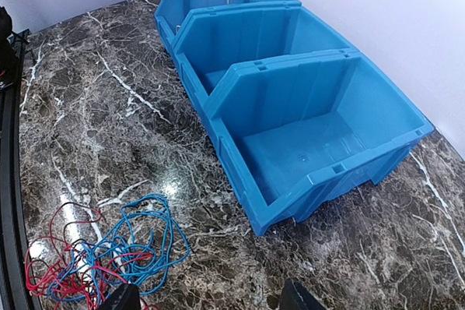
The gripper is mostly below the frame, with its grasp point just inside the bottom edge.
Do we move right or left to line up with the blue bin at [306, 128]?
The blue bin at [306, 128]? right.

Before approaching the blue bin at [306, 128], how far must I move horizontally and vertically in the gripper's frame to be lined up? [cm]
The gripper should go 14.4 centimeters to the right and 3.0 centimeters down.

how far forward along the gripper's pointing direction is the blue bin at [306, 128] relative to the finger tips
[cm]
29.9 centimeters more.

